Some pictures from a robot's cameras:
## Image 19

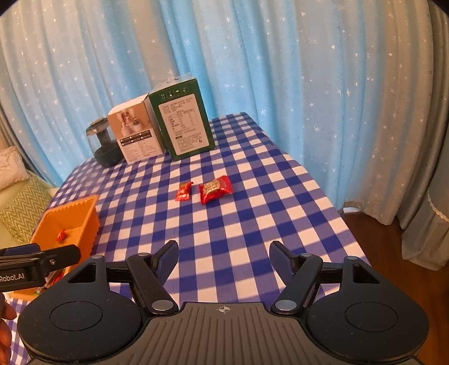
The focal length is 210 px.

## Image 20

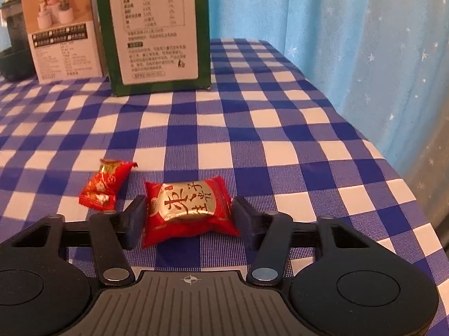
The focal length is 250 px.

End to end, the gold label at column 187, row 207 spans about 3 centimeters.
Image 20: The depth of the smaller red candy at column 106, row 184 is 18 centimeters.
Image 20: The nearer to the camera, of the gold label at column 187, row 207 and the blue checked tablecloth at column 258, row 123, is the gold label.
